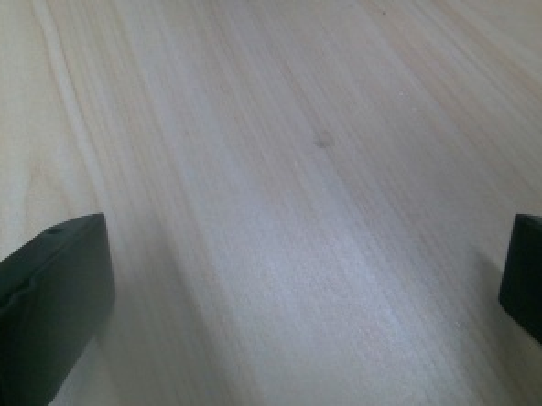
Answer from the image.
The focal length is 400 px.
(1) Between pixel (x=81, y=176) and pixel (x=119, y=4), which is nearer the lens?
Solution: Pixel (x=81, y=176)
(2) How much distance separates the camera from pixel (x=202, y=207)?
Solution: About 107 millimeters
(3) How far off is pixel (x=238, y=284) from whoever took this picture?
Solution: About 97 millimeters
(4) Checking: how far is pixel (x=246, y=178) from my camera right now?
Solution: About 111 millimeters
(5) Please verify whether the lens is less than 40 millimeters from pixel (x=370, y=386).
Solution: No
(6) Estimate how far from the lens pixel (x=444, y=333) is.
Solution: About 92 millimeters
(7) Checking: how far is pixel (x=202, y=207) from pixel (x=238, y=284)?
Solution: About 24 millimeters
